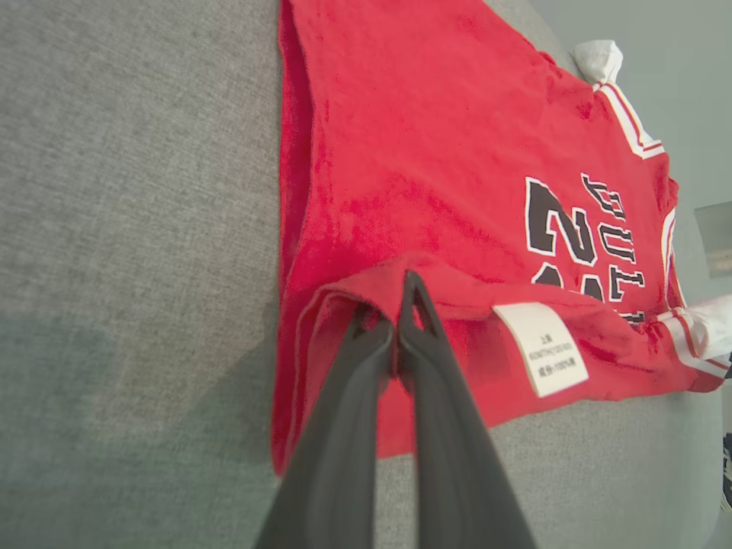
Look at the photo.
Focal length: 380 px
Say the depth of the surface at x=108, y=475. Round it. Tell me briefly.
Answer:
I'd estimate 10 cm.
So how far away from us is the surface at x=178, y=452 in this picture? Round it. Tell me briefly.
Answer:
10 cm from the camera.
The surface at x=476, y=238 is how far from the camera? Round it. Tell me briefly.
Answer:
Roughly 17 cm.
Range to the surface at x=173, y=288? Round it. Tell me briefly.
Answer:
It's roughly 11 cm from the lens.
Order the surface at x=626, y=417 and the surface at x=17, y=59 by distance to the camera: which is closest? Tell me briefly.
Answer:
That's the surface at x=17, y=59.
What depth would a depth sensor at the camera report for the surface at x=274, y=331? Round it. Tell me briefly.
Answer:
Its depth is about 12 cm.
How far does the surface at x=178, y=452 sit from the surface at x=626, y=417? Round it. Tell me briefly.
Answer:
Best guess: 29 cm.
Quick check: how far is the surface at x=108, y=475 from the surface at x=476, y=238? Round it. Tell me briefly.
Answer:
Best guess: 16 cm.
